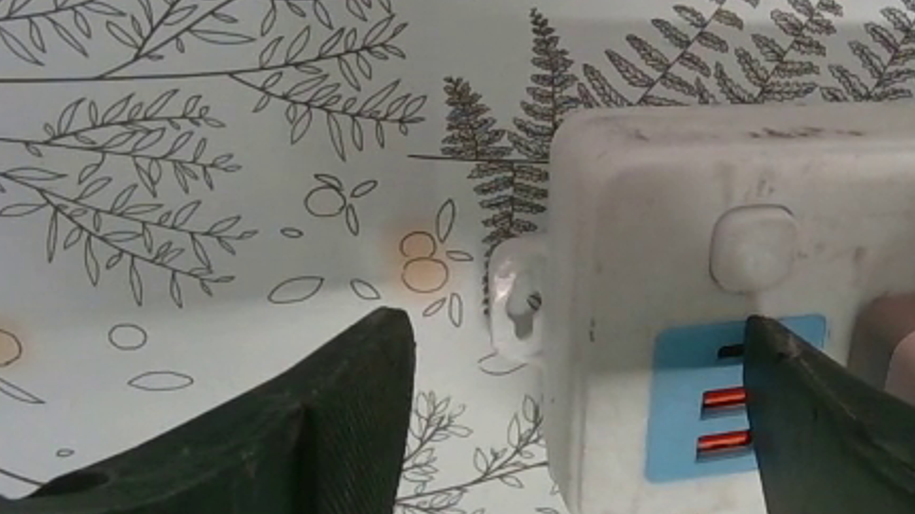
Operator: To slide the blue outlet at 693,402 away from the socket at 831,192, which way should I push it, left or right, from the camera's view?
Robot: left
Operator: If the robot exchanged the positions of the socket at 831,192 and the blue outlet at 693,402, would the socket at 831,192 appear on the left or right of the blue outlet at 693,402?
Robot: left
